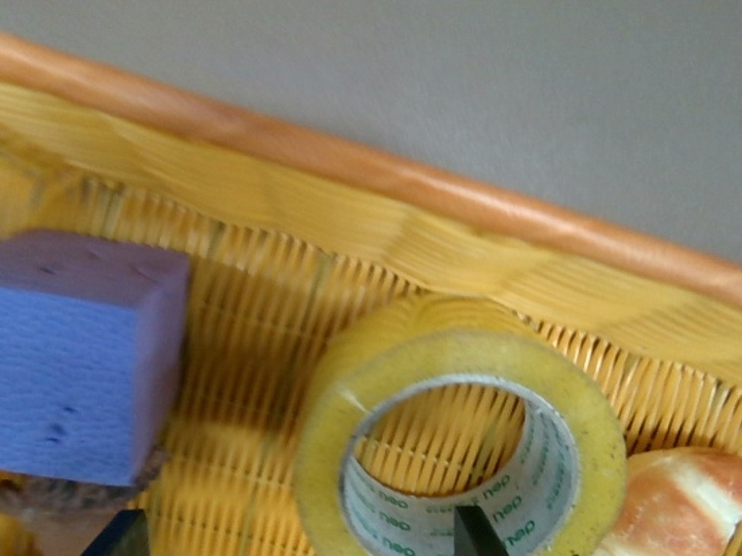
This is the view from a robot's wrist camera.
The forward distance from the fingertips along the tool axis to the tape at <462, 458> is 0.055 meters.
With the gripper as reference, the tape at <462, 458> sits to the right.
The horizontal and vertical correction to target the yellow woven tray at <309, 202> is 0.003 meters right and 0.095 meters up.
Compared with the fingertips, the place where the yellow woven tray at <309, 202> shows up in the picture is higher.
